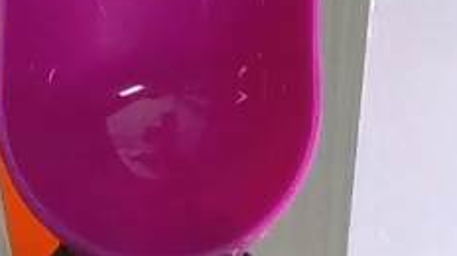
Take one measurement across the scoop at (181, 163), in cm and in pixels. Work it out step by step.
Physical size: about 5.1 cm
Endpoints: (4, 163), (308, 163)
Apparent size = 308 - 4 = 304 px
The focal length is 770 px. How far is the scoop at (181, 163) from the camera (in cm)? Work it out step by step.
Depth = focal length * physical size / apparent size = 770 * 5.1 / 304 = 12.9 cm
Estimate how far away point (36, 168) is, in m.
0.131
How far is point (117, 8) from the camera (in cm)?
14.4
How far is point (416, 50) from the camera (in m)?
0.619
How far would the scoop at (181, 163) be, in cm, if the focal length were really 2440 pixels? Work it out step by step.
Depth = focal length * physical size / apparent size = 2440 * 5.1 / 304 = 40.9 cm
